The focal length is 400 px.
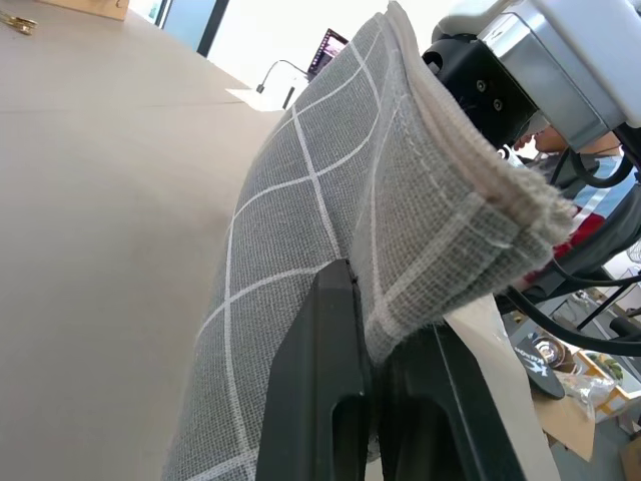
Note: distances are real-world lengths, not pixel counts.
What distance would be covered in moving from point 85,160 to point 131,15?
439 mm

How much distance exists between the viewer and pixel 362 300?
0.067 m

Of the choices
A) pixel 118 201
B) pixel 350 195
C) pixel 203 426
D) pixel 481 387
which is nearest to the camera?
pixel 481 387

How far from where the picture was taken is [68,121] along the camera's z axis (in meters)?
0.251

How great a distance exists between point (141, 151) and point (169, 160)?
19 mm

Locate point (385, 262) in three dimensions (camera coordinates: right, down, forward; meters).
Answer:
(0.010, 0.003, 0.064)

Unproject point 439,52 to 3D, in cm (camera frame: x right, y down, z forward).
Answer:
(4.6, -7.5, 15.3)

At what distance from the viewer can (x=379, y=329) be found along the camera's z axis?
0.062 meters

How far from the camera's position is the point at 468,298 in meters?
0.062

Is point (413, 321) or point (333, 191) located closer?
point (413, 321)

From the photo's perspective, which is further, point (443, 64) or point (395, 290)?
point (443, 64)

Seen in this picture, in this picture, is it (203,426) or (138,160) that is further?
(138,160)

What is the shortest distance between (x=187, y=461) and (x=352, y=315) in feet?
0.174

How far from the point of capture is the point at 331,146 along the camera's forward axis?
128 mm

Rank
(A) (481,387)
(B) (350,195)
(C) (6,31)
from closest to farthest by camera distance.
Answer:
(A) (481,387) < (B) (350,195) < (C) (6,31)

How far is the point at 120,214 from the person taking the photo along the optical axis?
0.207 m

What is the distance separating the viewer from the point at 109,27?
453 mm

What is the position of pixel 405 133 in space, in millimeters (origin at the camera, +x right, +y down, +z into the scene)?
(14, -18, 66)

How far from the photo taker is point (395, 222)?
2.48 inches

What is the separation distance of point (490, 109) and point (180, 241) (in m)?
0.163

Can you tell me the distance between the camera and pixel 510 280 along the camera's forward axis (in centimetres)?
6.1

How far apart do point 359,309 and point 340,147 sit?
0.237ft
